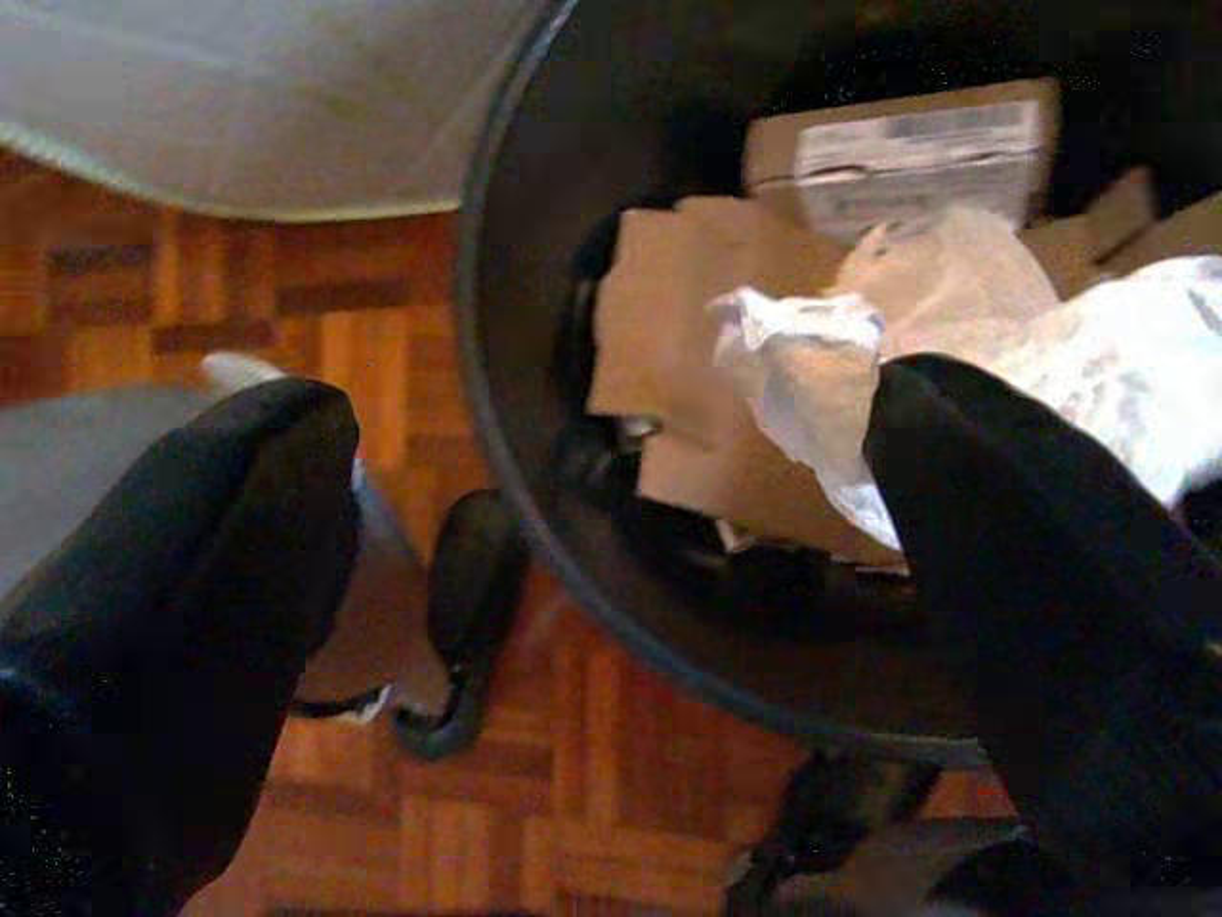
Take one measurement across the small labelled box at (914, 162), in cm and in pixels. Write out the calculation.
True size ≈ 12.8 cm
Edges: (744, 176), (1051, 152)
Size in pixels = √((1051 - 744)² + (176 - 152)²) = 308 px
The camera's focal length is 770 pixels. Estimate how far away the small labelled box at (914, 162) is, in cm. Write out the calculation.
Depth = focal length × true size / size in pixels = 770 × 12.8 / 308 = 32.0 cm
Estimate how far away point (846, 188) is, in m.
0.348
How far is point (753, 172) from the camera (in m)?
0.363
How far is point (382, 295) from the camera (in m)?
0.607
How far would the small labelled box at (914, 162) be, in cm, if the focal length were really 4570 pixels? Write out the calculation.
Depth = focal length × true size / size in pixels = 4570 × 12.8 / 308 = 189.9 cm
